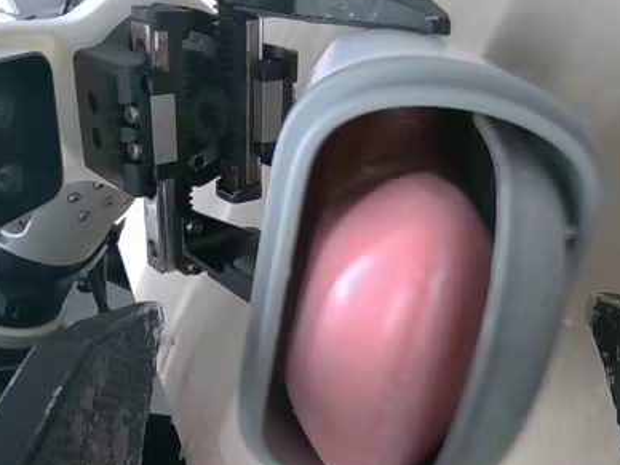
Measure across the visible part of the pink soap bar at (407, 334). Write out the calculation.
Real size ~ 2.1 cm
Edges: (298, 310), (474, 350)
Size in pixels = sqrt((474 - 298)**2 + (350 - 310)**2) = 180 px
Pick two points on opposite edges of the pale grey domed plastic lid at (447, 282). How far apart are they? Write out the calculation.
Real size ~ 3.8 cm
Edges: (262, 232), (561, 314)
Size in pixels = sqrt((561 - 262)**2 + (314 - 232)**2) = 310 px
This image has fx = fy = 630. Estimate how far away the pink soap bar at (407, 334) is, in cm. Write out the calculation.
Depth = focal length * real size / size in pixels = 630 * 2.1 / 180 = 7.3 cm
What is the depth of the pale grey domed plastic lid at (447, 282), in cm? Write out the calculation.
Depth = focal length * real size / size in pixels = 630 * 3.8 / 310 = 7.7 cm
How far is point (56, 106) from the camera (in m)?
0.156
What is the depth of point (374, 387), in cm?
7.0
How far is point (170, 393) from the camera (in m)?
0.345
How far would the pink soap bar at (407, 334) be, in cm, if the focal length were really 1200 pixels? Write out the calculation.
Depth = focal length * real size / size in pixels = 1200 * 2.1 / 180 = 14.0 cm
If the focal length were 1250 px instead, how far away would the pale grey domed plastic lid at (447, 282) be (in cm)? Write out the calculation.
Depth = focal length * real size / size in pixels = 1250 * 3.8 / 310 = 15.3 cm
